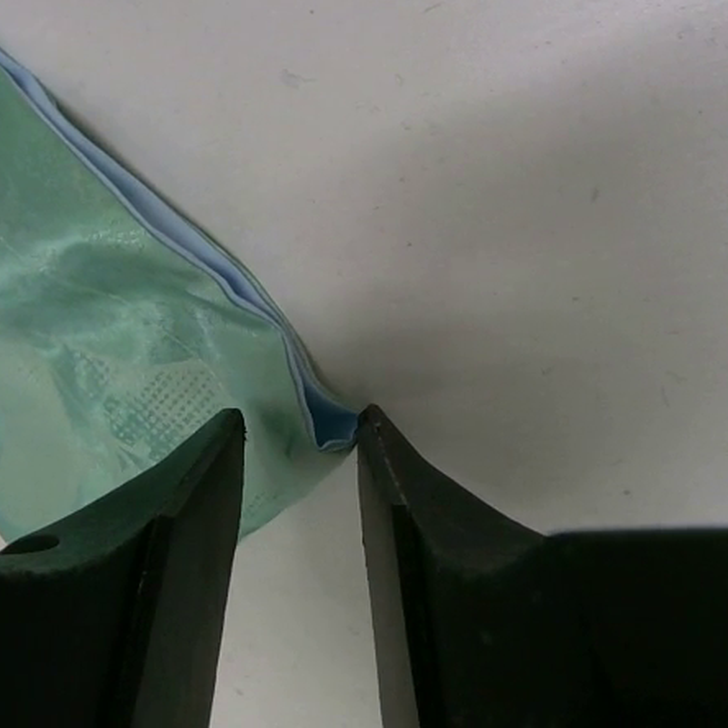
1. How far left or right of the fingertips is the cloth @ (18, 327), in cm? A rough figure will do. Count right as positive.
-7
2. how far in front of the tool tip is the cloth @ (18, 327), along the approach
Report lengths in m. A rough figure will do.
0.03
